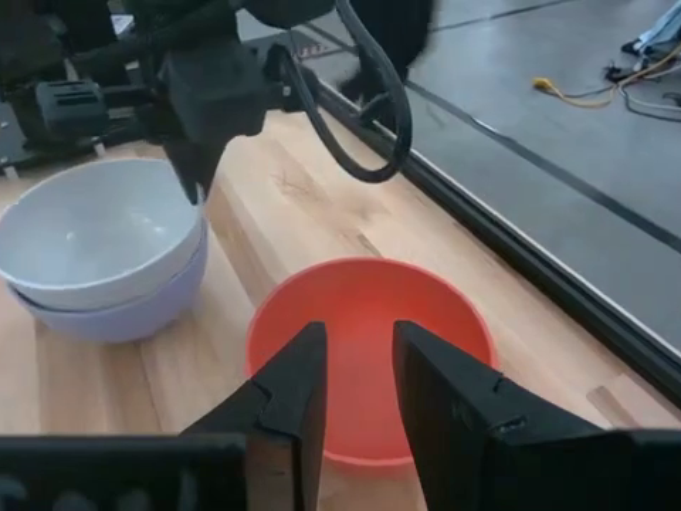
> How far off is the surface at (592, 354) from whoever took this picture?
Approximately 359 mm.
> How far off is the lavender bowl near (121, 325) from whoever took this picture?
Approximately 309 mm.
> How far off is the surface at (450, 111) from whoever took this picture?
Approximately 2478 mm.
> How far off is the surface at (451, 189) from whoever took this picture?
Approximately 495 mm.
> How far off is the surface at (545, 322) from whoever took this picture?
Approximately 381 mm.
